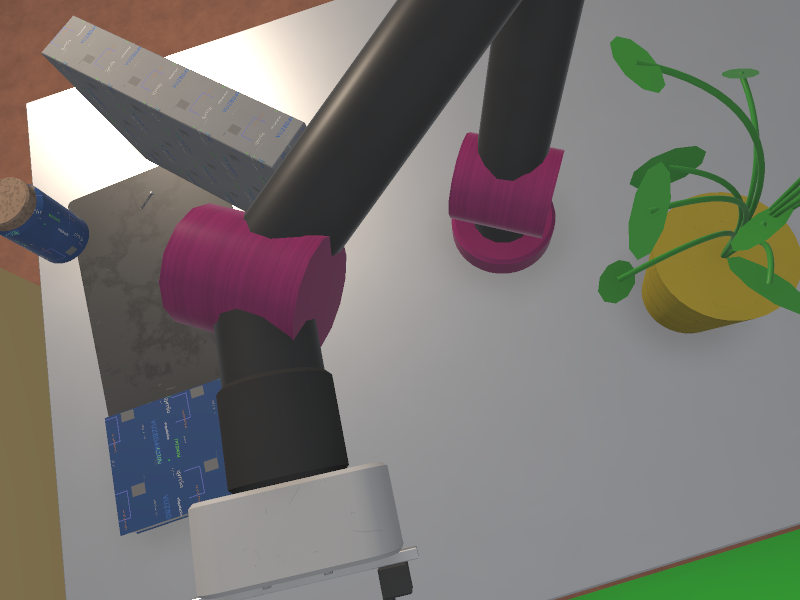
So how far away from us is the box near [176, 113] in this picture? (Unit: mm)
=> 522
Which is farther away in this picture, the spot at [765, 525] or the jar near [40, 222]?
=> jar near [40, 222]
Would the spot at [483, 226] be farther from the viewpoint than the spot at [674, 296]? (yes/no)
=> Yes
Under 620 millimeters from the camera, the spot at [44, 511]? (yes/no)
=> No
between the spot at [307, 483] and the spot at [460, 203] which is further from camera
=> spot at [460, 203]
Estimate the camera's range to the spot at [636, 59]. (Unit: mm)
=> 344
